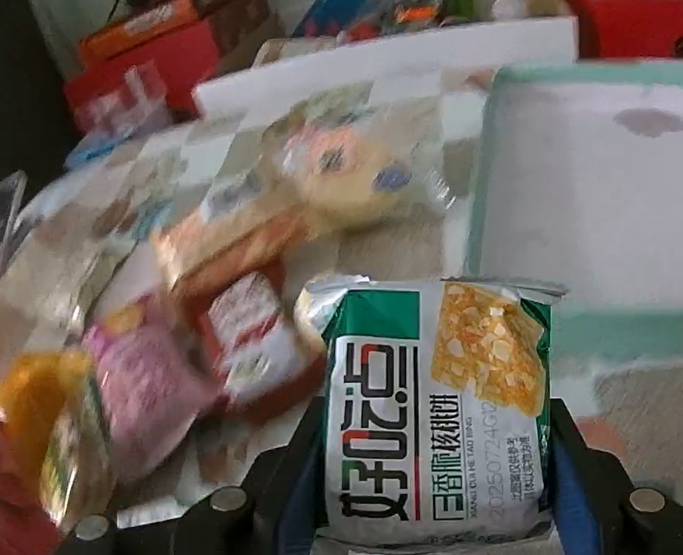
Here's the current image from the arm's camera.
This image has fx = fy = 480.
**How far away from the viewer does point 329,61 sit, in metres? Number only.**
0.445

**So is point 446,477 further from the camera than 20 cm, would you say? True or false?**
False.

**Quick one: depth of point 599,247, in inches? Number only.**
8.4

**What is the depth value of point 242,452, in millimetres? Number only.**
202

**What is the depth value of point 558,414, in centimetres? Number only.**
9.8

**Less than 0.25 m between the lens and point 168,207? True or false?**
False.

